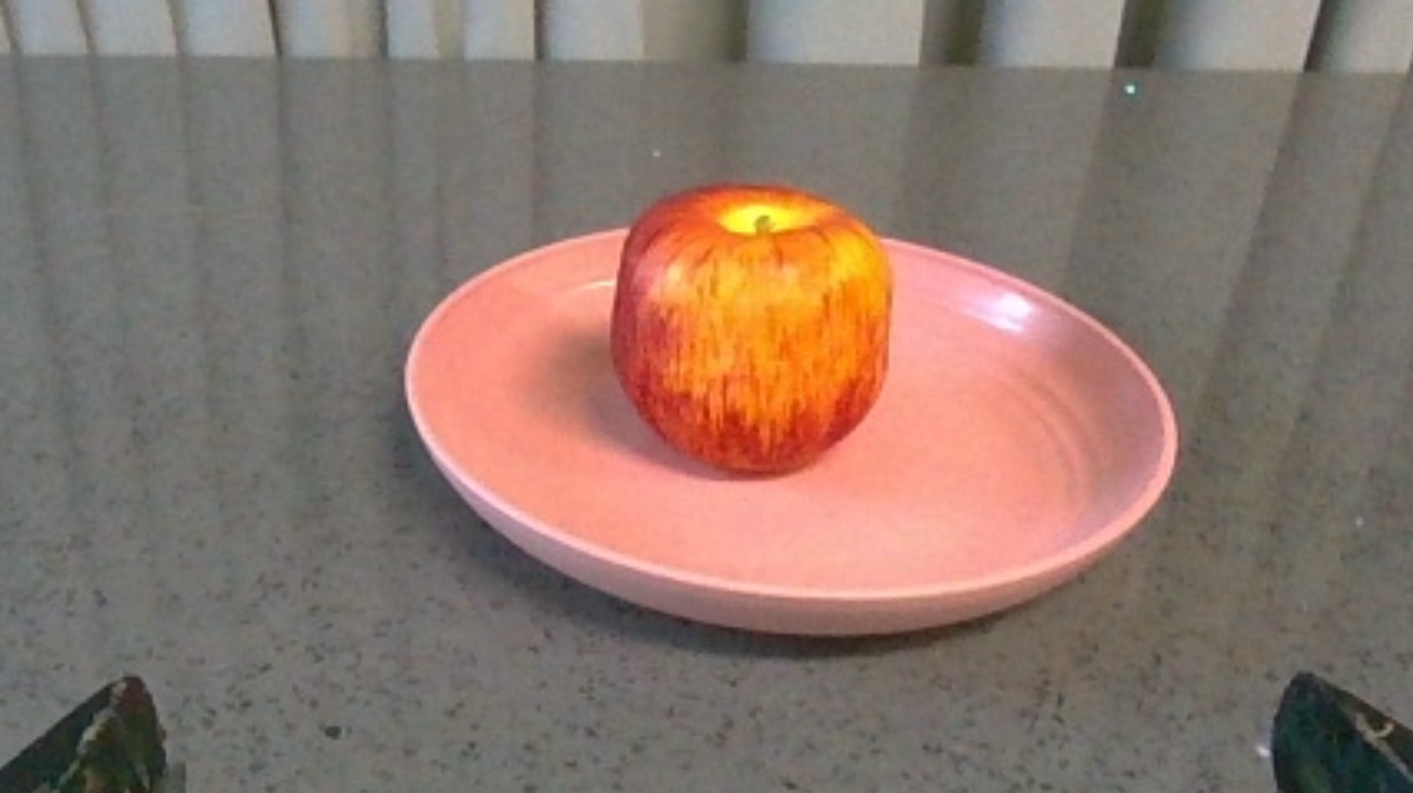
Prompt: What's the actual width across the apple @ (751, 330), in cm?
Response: roughly 6.7 centimetres

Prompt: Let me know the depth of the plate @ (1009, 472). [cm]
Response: roughly 33.9 centimetres

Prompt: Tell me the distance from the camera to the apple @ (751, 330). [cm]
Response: roughly 30.5 centimetres

